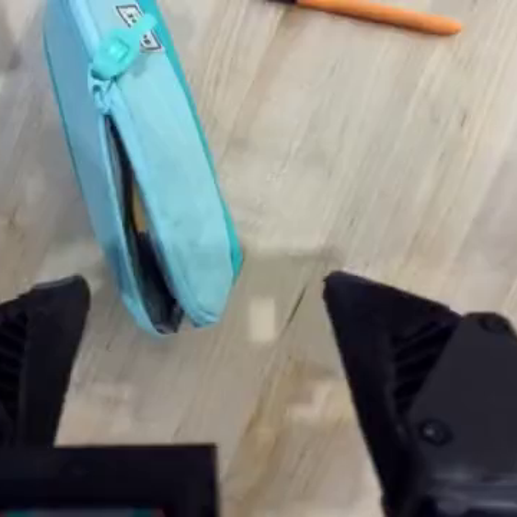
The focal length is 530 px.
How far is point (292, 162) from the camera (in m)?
0.369
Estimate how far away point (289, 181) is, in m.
0.370
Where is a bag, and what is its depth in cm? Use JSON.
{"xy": [160, 216], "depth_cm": 28.4}
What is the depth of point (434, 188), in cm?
37.2
